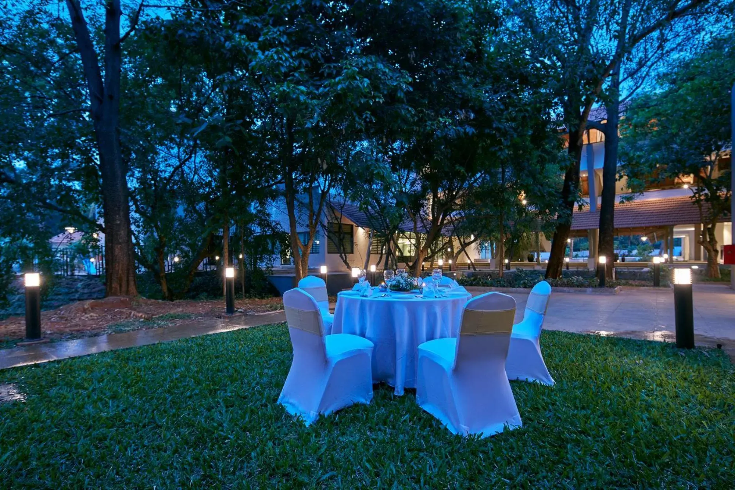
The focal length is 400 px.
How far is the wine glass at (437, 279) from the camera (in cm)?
425.8
